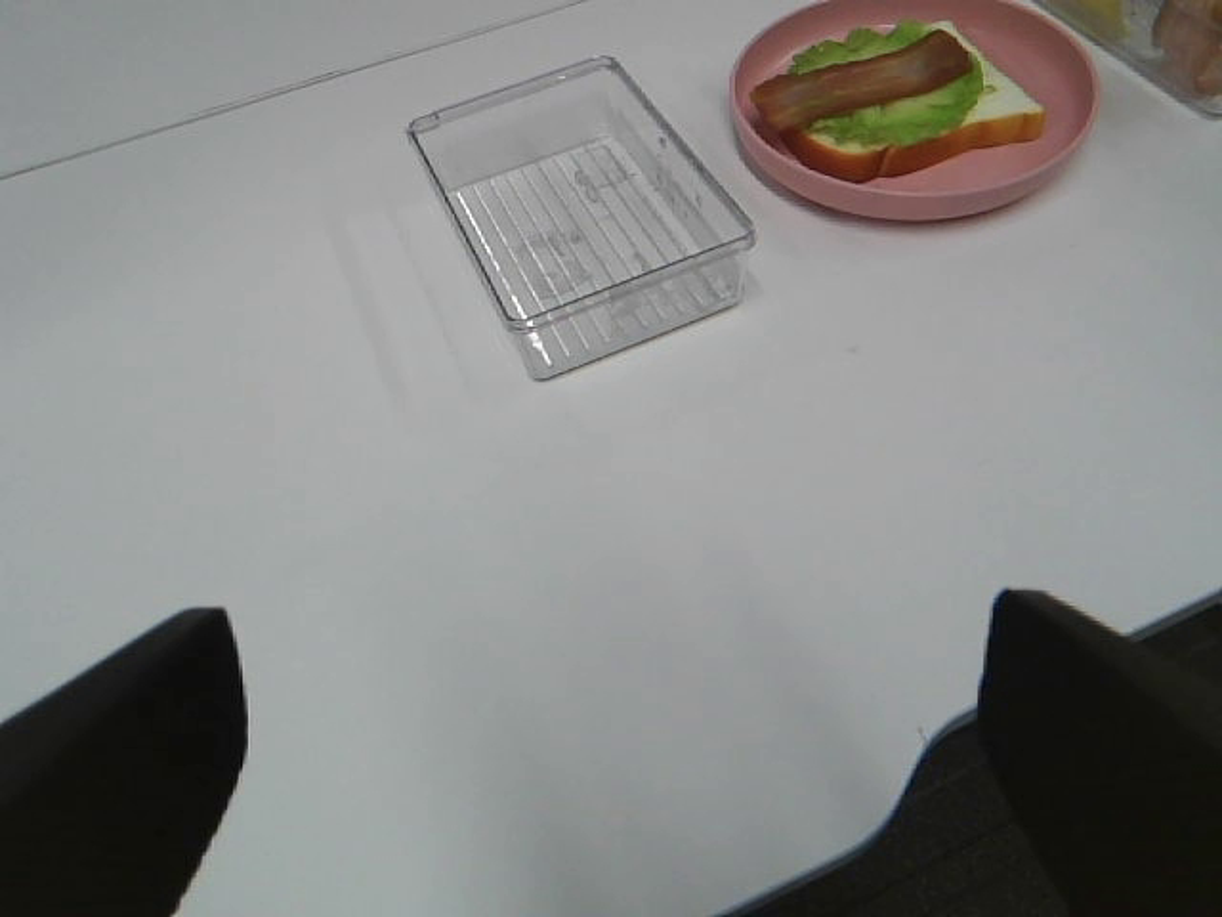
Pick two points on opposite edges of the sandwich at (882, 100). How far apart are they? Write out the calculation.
True size ≈ 14.2 cm
Edges: (772, 129), (1000, 70)
Apparent size = √((1000 − 772)² + (129 − 70)²) = 236 px
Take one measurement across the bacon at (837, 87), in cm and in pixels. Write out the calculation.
True size ≈ 12.5 cm
Edges: (761, 110), (964, 51)
Apparent size = √((964 − 761)² + (110 − 51)²) = 211 px
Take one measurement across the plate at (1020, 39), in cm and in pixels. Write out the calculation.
True size ≈ 20.1 cm
Edges: (734, 110), (1095, 110)
Apparent size = 1095 − 734 = 361 px
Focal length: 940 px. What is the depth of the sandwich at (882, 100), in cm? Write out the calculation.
Depth = focal length × true size ÷ apparent size = 940 × 14.2 ÷ 236 = 56.6 cm
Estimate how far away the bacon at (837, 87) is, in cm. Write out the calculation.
Depth = focal length × true size ÷ apparent size = 940 × 12.5 ÷ 211 = 55.7 cm
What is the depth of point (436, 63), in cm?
68.0
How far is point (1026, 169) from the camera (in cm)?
53.8
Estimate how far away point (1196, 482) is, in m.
0.409
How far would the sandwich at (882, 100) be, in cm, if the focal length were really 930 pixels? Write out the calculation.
Depth = focal length × true size ÷ apparent size = 930 × 14.2 ÷ 236 = 56.0 cm
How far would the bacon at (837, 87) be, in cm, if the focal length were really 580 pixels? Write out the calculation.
Depth = focal length × true size ÷ apparent size = 580 × 12.5 ÷ 211 = 34.4 cm
